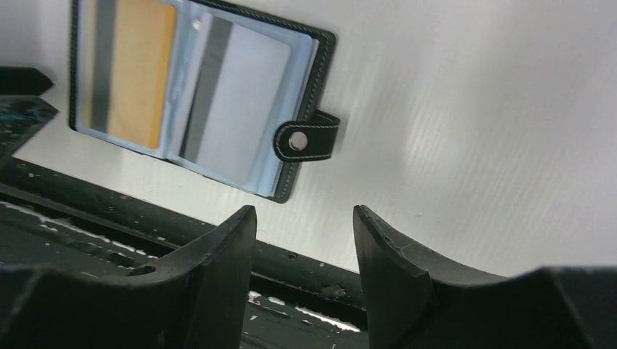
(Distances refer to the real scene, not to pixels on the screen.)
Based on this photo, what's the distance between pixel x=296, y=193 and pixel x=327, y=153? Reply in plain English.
Estimated: 4.1 cm.

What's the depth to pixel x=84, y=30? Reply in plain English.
Maybe 18.5 cm.

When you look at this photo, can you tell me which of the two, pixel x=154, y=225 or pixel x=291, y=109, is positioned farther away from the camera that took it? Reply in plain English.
Pixel x=154, y=225 is the farther one.

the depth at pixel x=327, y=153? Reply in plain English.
The depth is 17.1 cm.

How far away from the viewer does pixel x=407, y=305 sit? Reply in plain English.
7.1 cm from the camera.

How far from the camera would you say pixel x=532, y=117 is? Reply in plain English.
Pixel x=532, y=117 sits about 16.3 cm away.

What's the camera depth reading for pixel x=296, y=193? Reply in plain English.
Roughly 20.0 cm.

